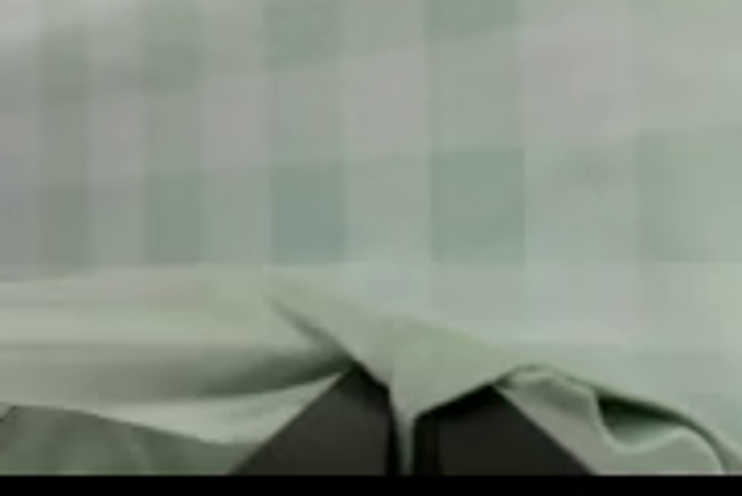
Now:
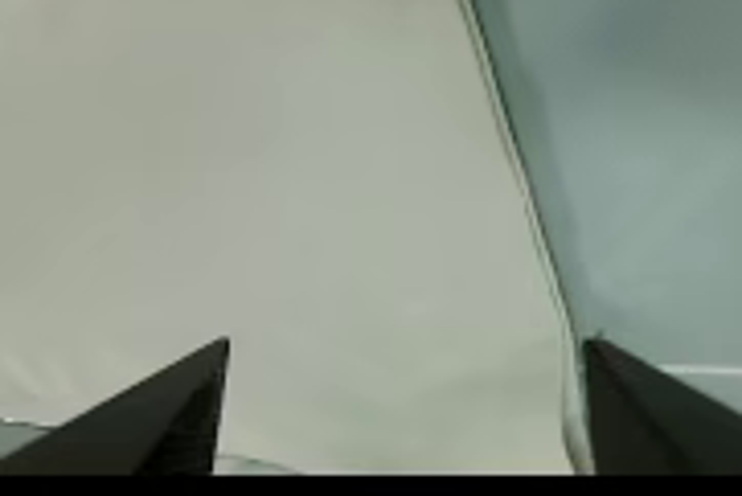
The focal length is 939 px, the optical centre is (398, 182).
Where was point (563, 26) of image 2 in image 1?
out of view
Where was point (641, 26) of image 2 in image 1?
out of view
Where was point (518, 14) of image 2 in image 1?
out of view
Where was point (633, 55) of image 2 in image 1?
out of view
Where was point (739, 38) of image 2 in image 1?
out of view
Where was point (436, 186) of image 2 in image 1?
out of view
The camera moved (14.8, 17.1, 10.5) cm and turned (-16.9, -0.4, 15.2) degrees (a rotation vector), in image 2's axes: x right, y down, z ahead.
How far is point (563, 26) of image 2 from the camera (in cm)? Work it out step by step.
Same point in image 1: out of view, so can't triangulate
Estimated depth ≈ 21.4 cm
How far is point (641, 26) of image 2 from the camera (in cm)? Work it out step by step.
Same point in image 1: out of view, so can't triangulate
Estimated depth ≈ 20.4 cm
